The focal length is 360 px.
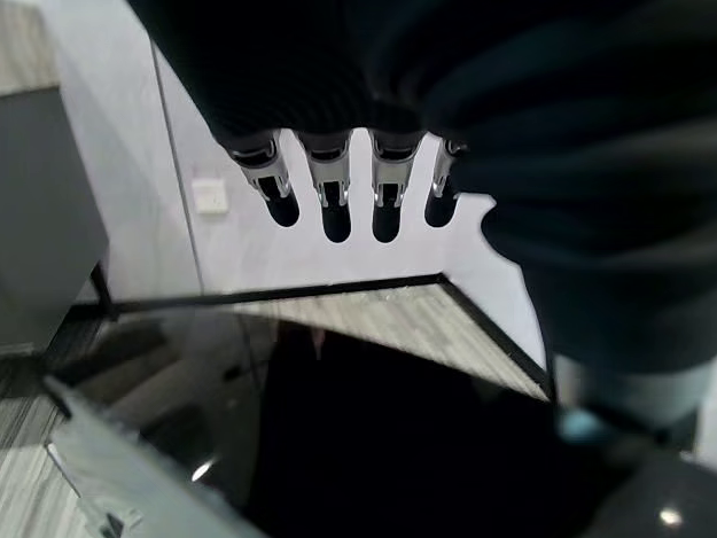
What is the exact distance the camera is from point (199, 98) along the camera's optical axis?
89 millimetres

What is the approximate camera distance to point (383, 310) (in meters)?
1.044

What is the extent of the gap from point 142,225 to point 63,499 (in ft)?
1.866

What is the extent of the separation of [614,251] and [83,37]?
0.993 metres

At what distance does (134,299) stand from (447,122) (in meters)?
1.065

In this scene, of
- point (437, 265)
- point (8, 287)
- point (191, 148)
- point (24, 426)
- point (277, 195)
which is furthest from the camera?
point (437, 265)

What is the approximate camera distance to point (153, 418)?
15.3cm

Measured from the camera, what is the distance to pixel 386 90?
0.225 ft

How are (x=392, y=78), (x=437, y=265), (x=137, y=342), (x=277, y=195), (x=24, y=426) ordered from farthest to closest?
1. (x=437, y=265)
2. (x=24, y=426)
3. (x=137, y=342)
4. (x=277, y=195)
5. (x=392, y=78)

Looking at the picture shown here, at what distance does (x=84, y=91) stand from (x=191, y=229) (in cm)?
33.4

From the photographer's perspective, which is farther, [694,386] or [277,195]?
[277,195]

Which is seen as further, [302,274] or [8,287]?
[302,274]

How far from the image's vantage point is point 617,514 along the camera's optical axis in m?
0.072

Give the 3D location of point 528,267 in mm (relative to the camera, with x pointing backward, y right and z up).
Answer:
(-69, 33, 0)

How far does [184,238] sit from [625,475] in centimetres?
97.7

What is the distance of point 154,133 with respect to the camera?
0.814m

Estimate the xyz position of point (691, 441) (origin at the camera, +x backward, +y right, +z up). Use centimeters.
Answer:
(-7.7, 7.6, -3.9)

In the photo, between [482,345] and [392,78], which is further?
[482,345]

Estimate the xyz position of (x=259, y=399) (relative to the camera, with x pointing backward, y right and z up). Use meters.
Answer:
(-0.150, -0.041, -0.055)

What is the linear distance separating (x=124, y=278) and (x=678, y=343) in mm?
1063

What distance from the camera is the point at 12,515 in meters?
0.527

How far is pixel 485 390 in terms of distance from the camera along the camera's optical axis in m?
0.130

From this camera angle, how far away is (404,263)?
3.484ft
